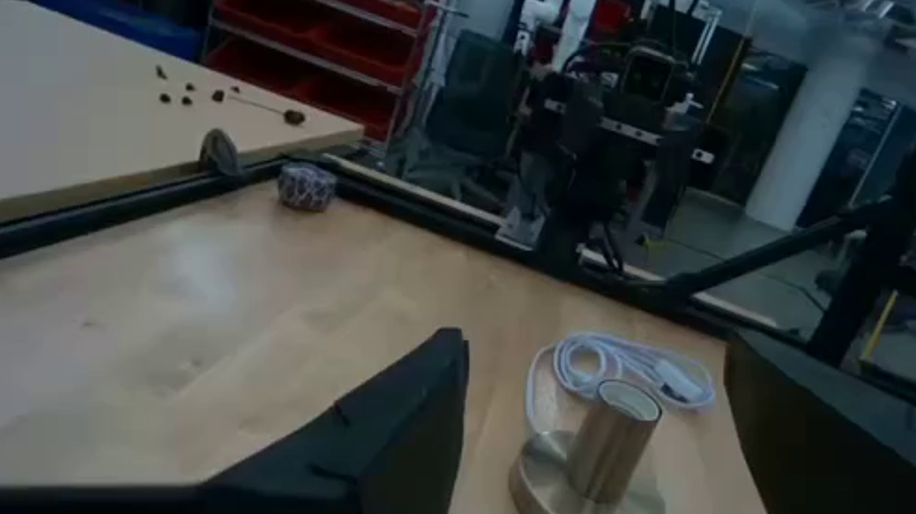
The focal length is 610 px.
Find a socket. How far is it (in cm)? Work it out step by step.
Location: (597, 468)
Edge pixels: (534, 436), (663, 500)
Apparent size = √((663 - 534)² + (500 - 436)²) = 144 px
Actual size ≈ 9.0 cm
Depth = focal length × actual size / apparent size = 610 × 9.0 / 144 = 38.1 cm
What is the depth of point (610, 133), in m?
0.589
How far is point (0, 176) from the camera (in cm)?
50.2
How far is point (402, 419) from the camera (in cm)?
7.2
